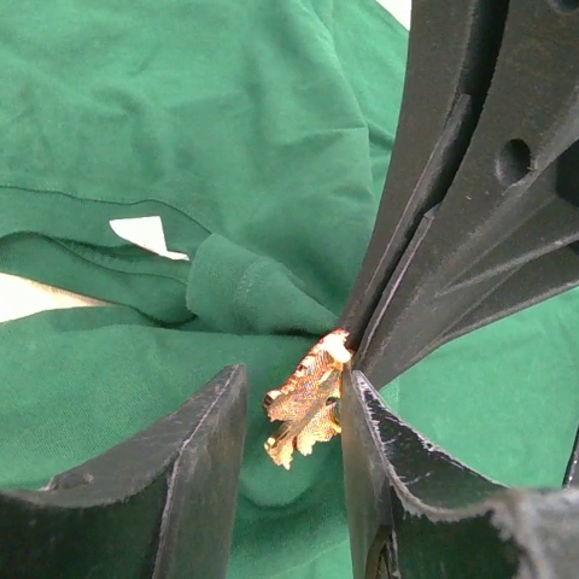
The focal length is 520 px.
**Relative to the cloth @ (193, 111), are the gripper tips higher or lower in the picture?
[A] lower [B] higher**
A

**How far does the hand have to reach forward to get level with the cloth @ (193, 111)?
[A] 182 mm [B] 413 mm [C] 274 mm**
A

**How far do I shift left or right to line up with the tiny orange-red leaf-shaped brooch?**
2 mm to the right.

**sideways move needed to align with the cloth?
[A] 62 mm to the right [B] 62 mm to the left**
B

